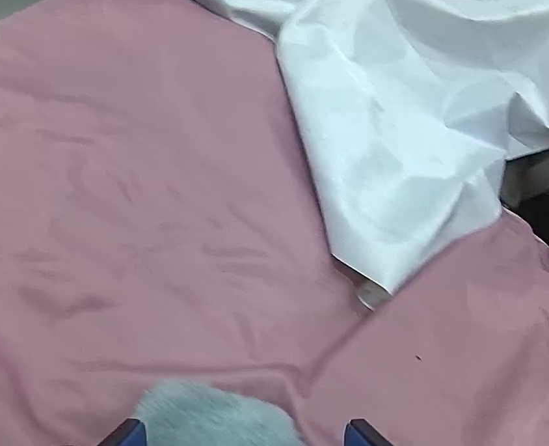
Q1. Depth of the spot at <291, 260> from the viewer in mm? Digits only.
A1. 284

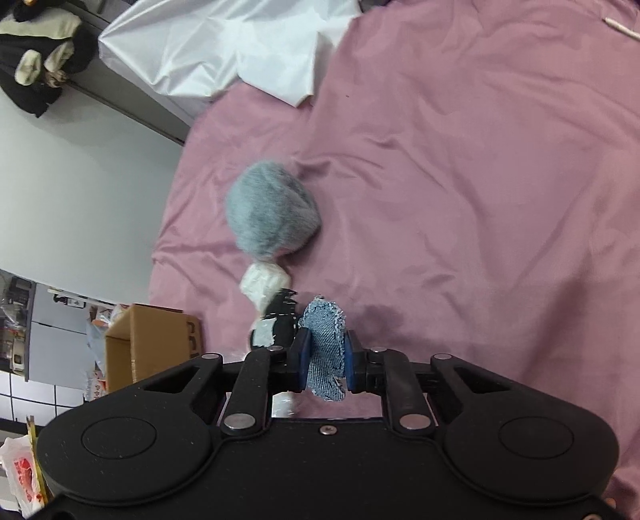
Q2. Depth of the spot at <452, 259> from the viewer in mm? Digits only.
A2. 182

